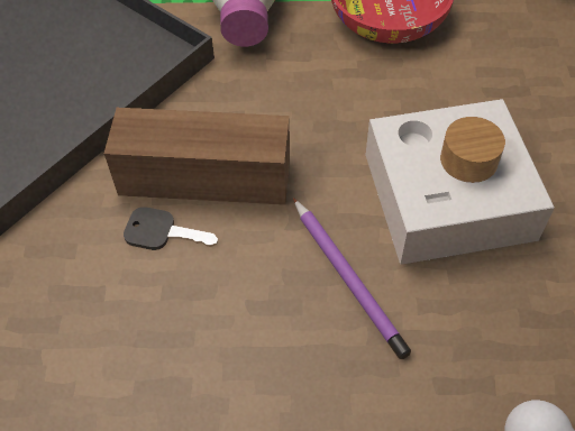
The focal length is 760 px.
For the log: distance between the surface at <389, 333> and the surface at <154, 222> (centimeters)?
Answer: 14.3 cm
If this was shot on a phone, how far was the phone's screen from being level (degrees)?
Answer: 34 deg
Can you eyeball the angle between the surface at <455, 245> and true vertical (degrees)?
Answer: 0 deg
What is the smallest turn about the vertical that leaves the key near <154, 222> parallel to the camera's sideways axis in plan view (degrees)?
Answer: 14 deg
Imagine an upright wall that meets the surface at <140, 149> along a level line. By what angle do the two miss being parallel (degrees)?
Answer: 88 deg
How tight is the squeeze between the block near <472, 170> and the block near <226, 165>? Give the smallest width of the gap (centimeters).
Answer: 4.5 cm
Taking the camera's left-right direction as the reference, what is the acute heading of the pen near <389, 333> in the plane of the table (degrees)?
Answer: 60 deg
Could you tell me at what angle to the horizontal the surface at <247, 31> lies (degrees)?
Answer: 90 deg
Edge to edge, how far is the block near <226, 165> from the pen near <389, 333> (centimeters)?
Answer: 0.4 cm
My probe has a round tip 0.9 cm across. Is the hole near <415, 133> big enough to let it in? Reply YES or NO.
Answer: YES
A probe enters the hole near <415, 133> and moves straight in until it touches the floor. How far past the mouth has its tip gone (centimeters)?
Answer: 1.1 cm
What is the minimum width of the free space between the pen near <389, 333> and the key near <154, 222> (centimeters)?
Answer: 4.7 cm
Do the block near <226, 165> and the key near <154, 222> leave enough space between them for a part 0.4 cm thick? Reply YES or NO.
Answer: YES
